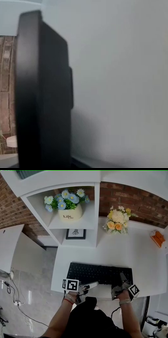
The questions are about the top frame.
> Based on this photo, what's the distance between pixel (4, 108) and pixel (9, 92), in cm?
The distance is about 10.5 cm.
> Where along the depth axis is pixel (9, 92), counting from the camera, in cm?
44.4 cm or so.
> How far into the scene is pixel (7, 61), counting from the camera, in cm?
Roughly 48.3 cm.
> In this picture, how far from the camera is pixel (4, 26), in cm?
That's 38.4 cm.
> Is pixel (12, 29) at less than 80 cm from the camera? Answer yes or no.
yes
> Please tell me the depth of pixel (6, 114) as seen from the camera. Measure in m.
Roughly 0.401 m.
